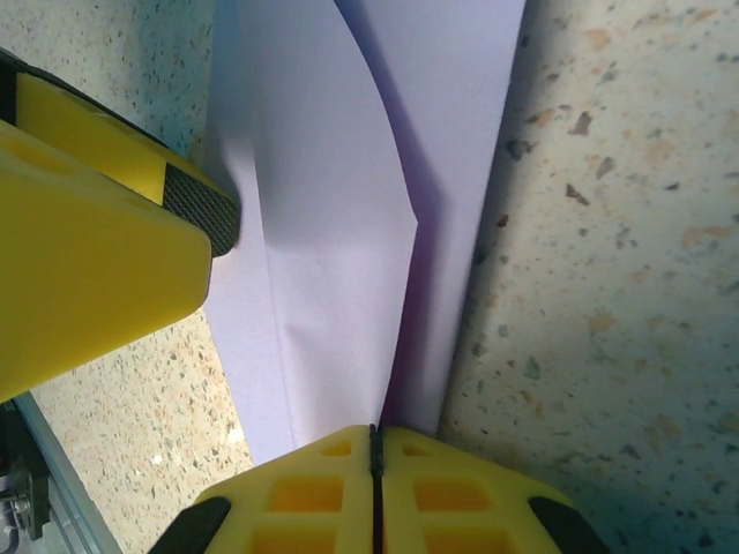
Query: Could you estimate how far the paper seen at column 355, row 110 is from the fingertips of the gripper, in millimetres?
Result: 67
